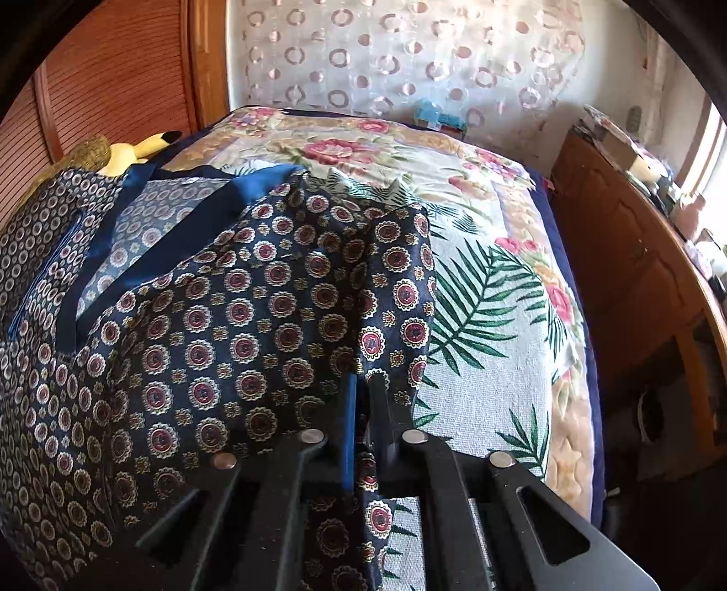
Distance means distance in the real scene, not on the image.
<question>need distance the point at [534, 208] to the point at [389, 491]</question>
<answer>39.5 in</answer>
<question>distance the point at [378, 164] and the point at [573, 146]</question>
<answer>It's about 55.2 in.</answer>
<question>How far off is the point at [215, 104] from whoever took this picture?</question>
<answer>The depth is 59.5 in.</answer>
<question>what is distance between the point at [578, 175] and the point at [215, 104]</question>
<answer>They're about 95.3 in apart.</answer>
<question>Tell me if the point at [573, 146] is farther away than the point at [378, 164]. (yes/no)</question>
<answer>yes</answer>
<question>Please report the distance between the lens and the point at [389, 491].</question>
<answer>Approximately 2.5 in.</answer>
